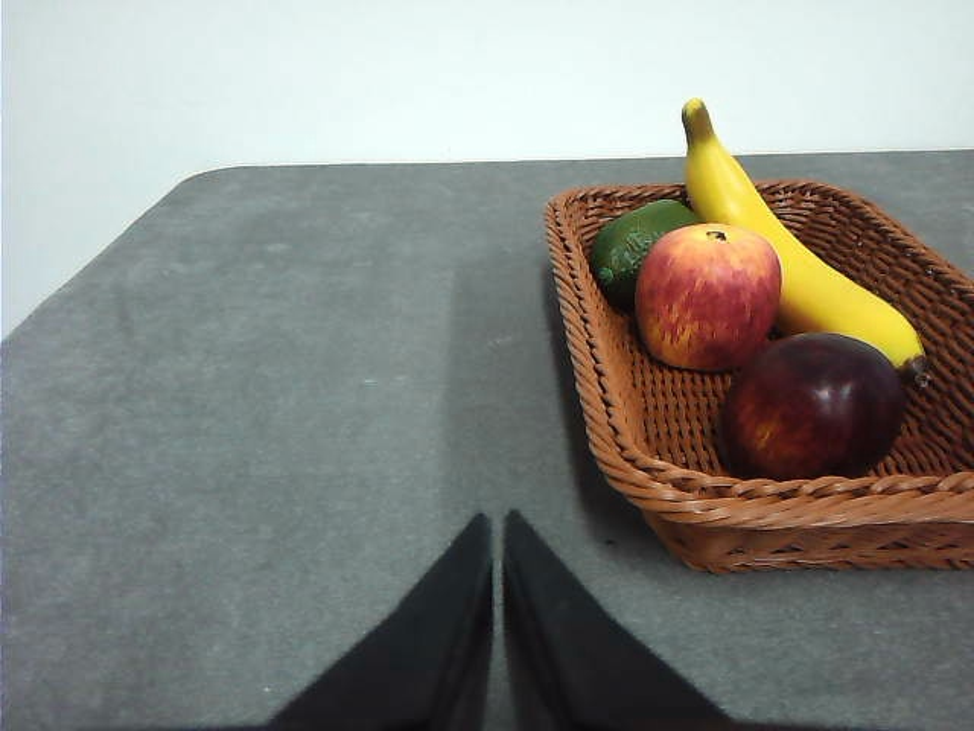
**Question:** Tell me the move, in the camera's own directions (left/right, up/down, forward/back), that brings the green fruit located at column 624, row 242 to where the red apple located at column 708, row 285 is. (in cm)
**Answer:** right: 2.6 / down: 3.2 / back: 6.7

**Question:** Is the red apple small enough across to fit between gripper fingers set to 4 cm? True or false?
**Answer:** False.

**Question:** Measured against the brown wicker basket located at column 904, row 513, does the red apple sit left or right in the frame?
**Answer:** left

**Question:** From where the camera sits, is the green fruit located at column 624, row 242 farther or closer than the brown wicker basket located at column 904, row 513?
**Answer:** farther

